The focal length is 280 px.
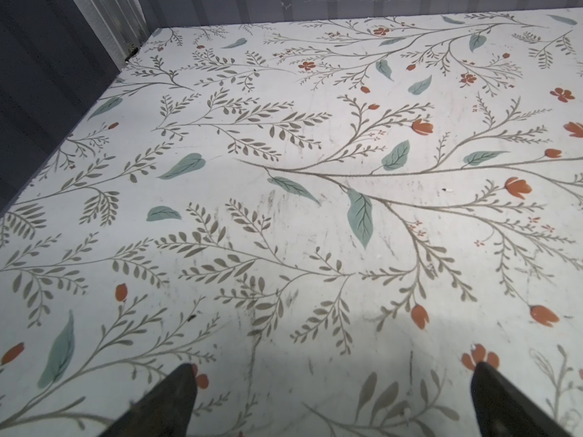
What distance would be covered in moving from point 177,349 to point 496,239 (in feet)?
0.564

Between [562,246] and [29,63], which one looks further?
[29,63]

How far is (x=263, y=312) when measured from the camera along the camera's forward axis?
0.142 metres

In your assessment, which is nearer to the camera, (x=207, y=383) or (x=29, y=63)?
(x=207, y=383)

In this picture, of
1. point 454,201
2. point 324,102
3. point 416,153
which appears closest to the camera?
point 454,201

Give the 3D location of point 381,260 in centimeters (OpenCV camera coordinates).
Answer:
(4.9, 2.1, 14.4)

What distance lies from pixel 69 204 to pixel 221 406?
0.555 ft

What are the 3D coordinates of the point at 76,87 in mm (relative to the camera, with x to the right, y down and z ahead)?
(-237, -138, 355)

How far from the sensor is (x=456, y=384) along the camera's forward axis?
107 millimetres

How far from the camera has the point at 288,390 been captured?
0.121 m

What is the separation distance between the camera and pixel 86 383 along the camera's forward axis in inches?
5.55

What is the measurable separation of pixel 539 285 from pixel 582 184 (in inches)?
3.09

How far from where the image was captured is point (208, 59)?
0.978 ft

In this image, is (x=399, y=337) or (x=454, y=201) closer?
(x=399, y=337)

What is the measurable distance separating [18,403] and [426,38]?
37.2cm

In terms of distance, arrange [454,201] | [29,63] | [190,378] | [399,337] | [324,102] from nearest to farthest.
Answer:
[190,378]
[399,337]
[454,201]
[324,102]
[29,63]

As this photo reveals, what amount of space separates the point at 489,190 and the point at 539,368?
0.304ft

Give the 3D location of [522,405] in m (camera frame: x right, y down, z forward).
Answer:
(0.061, 0.046, 0.064)

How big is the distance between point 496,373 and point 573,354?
66 mm

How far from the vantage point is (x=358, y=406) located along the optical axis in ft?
0.365

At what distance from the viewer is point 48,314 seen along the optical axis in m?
0.165

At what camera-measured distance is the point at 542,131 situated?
0.564ft

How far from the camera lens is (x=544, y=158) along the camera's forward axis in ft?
0.522
